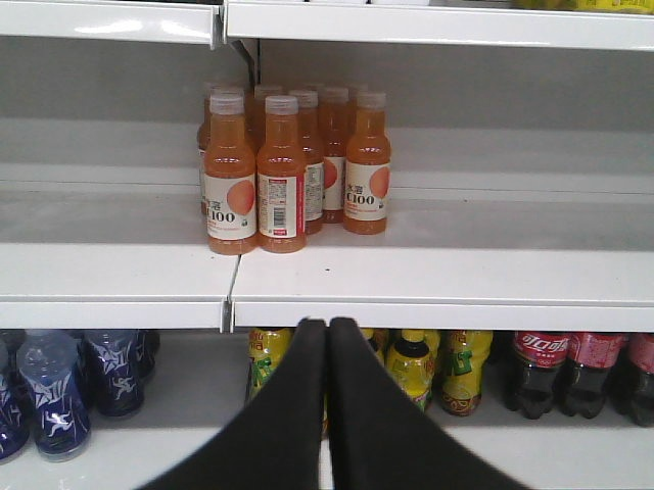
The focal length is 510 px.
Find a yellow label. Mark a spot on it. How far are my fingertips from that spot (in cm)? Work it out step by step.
Where the fingertips would meet: pixel (325, 355), depth ≈ 12.0 cm
Yellow label: pixel (468, 346), depth ≈ 75.8 cm
Forward = object depth - fingertip depth = 75.8 - 12.0 = 63.8 cm
Right of the fingertips ≈ 21.5 cm
Down from the fingertips ≈ 14.6 cm
Distance = √(forward² + right² + down²) = √(63.8² + 21.5² + 14.6²) = 68.9 cm
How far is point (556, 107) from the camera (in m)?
0.831
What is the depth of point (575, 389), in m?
0.795
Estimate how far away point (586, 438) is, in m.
0.781
